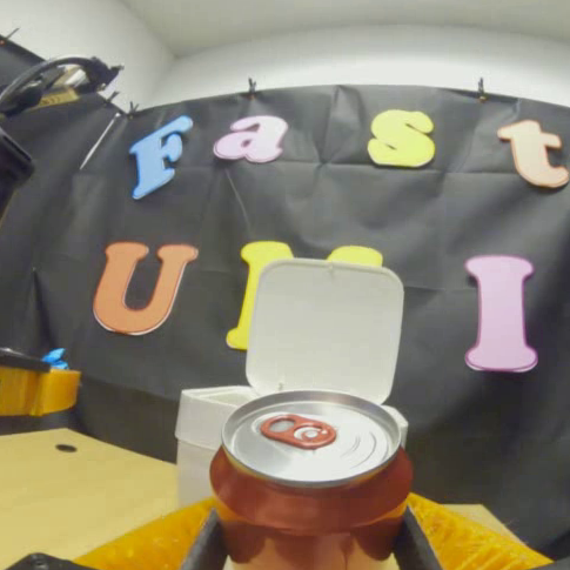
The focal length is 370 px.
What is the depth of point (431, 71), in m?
1.064
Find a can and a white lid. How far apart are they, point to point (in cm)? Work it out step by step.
Can: at (309, 470), depth ≈ 9.5 cm
White lid: at (326, 315), depth ≈ 48.4 cm
Offset across the image ≈ 7.0 cm
Depth offset = 48.4 − 9.5 = 38.9 cm
Distance = √(offset across the image² + depth offset²) = √(7.0² + 38.9²) = 39.5 cm
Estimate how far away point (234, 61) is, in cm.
141.5
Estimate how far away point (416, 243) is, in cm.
87.6
